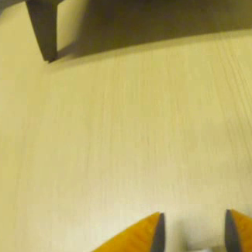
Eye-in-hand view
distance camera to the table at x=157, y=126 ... 22.0 cm
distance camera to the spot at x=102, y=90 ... 25.5 cm
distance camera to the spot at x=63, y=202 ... 20.4 cm
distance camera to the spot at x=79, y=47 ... 30.2 cm
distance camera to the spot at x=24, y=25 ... 37.6 cm
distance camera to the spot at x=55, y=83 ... 27.8 cm
